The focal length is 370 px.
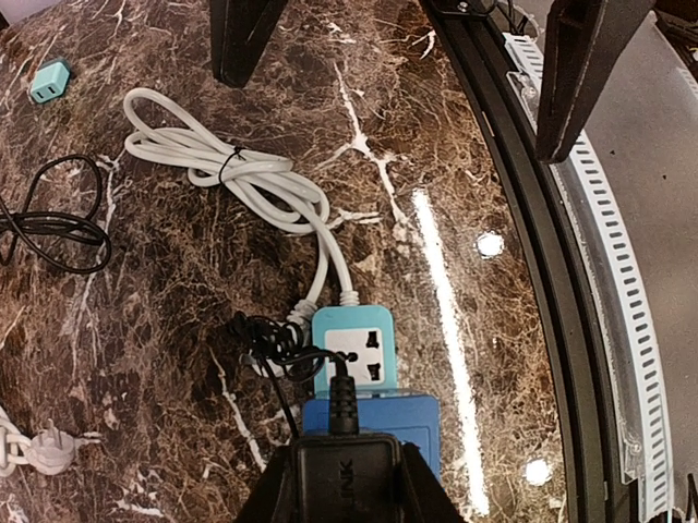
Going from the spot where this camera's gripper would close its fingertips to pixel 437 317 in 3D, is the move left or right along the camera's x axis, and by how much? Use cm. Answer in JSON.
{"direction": "right", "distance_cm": 6.6}

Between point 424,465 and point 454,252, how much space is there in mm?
211

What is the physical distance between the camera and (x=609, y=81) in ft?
1.12

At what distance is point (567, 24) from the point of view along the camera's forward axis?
7.7 centimetres

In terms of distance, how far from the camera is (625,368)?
242 millimetres

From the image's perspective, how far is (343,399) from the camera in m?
0.09

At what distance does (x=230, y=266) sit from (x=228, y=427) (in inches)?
4.47

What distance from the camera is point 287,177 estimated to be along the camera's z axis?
0.25m

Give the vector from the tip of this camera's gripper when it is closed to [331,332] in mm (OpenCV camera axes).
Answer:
(-8, -13, 127)

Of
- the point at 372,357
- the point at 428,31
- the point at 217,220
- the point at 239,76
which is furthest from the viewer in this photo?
the point at 428,31

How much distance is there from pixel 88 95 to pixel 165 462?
36.8 centimetres

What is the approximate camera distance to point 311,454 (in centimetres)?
8.0

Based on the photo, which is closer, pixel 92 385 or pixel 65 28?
pixel 92 385

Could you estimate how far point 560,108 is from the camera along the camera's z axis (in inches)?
3.25

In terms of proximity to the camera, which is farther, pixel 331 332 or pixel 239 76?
pixel 331 332

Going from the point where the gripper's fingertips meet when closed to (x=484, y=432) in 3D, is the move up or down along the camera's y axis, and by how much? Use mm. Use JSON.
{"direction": "down", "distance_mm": 64}

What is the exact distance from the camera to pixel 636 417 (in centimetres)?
22.9

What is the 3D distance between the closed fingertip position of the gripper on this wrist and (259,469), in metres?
0.16

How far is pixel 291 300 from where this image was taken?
10.08 inches

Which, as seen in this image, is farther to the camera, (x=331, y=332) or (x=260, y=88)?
(x=260, y=88)

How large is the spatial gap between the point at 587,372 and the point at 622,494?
12.1 cm

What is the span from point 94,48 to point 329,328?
0.44 meters

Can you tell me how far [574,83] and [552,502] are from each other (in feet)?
0.94

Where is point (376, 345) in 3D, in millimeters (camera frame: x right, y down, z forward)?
(22, 49, 218)

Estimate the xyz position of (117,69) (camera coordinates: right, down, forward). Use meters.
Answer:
(-0.247, -0.215, 0.326)

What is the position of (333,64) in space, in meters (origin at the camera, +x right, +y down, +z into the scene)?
(-0.006, -0.190, 0.325)

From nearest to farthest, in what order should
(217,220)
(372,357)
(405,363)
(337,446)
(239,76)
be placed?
(337,446) → (239,76) → (372,357) → (405,363) → (217,220)
